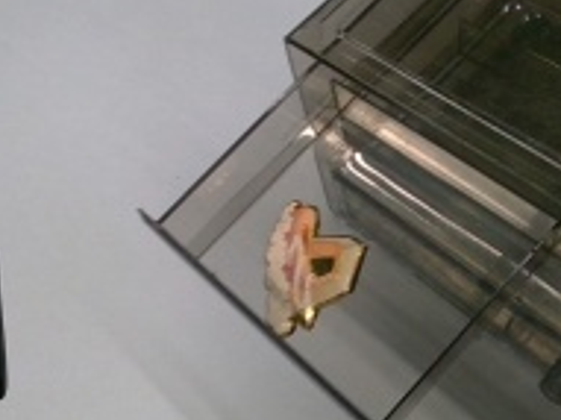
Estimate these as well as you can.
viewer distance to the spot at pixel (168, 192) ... 28 cm
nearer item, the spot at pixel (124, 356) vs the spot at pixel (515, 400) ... the spot at pixel (515, 400)
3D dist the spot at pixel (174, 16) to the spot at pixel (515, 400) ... 24 cm
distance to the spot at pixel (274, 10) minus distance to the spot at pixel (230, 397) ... 8 cm
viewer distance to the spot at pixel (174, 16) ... 33 cm
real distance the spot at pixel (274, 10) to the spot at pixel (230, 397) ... 19 cm
